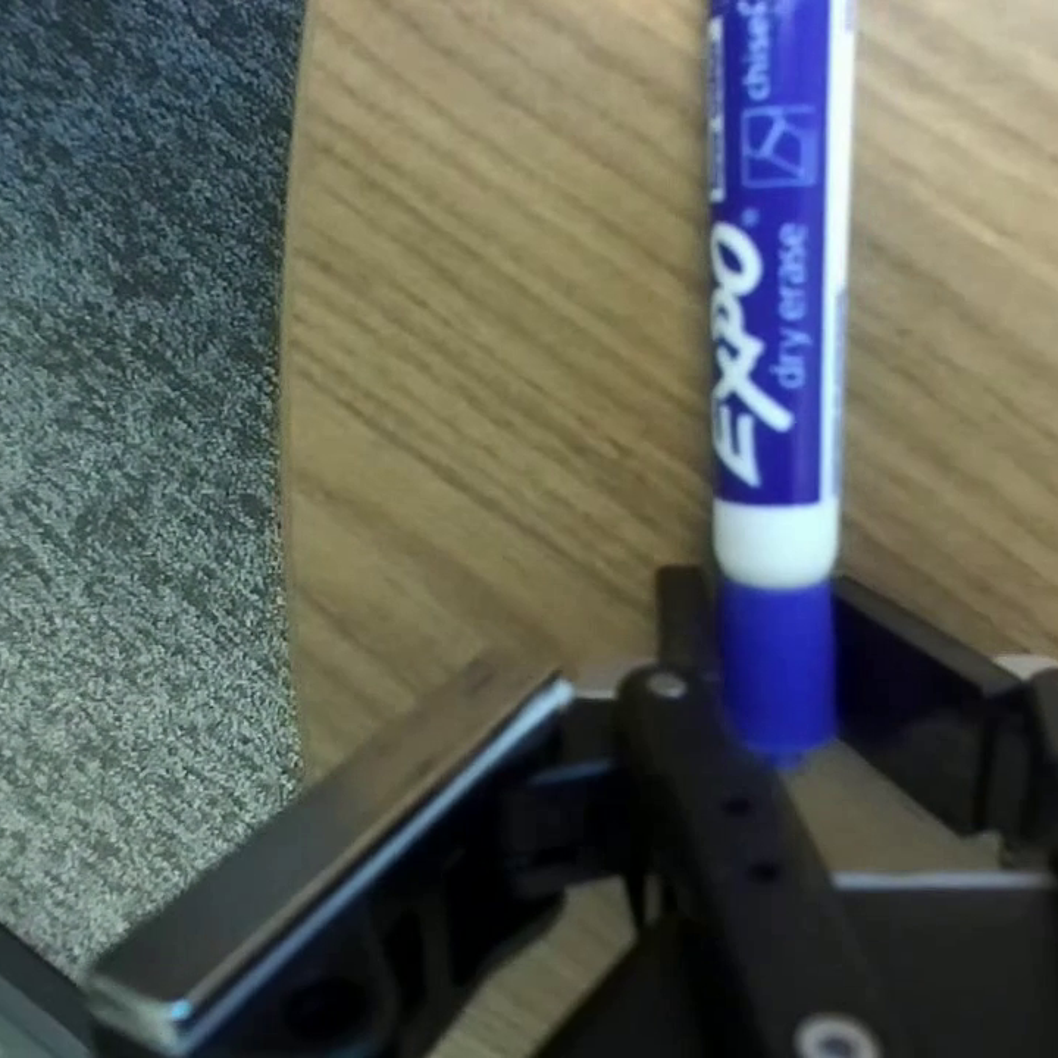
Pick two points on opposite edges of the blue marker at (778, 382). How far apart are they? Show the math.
True size ≈ 1.8 cm
Edge pixels: (713, 382), (842, 382)
Size in pixels = 842 − 713 = 129 px
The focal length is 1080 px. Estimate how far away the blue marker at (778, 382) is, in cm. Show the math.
Depth = focal length × true size / size in pixels = 1080 × 1.8 / 129 = 15.1 cm
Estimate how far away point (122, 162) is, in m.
0.926
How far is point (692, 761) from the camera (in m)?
0.105
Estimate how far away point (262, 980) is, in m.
0.085
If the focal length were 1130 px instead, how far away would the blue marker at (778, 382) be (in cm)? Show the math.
Depth = focal length × true size / size in pixels = 1130 × 1.8 / 129 = 15.8 cm
